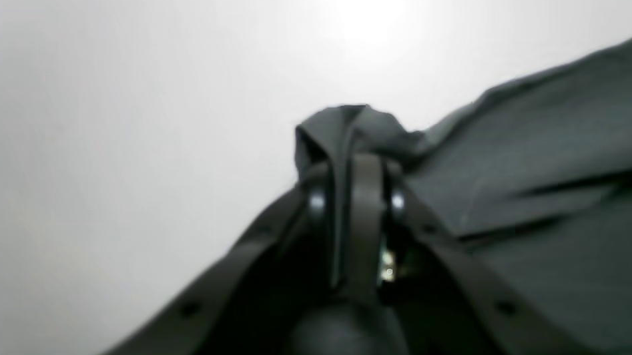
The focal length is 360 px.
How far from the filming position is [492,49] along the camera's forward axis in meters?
0.143

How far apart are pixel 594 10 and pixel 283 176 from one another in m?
0.143

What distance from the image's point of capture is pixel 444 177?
0.140 metres

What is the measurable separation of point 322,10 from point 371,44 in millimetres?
24

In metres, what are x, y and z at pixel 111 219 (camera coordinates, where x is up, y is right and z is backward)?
(-0.019, -0.090, -0.169)

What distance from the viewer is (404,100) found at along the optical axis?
5.85 inches

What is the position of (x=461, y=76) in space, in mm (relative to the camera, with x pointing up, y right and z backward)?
(41, 59, -144)

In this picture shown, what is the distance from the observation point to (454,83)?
5.70 inches

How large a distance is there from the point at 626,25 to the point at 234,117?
164mm

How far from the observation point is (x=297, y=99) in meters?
0.155

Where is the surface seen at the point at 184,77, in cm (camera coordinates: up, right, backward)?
(4.2, -5.5, -16.1)

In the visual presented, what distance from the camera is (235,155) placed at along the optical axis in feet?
0.526

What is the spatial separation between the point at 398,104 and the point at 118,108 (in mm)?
119

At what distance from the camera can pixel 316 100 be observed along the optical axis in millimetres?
155

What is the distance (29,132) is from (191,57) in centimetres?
8.1

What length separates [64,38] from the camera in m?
0.168

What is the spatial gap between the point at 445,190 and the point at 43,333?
195 mm

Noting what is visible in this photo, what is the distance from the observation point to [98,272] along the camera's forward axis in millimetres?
172
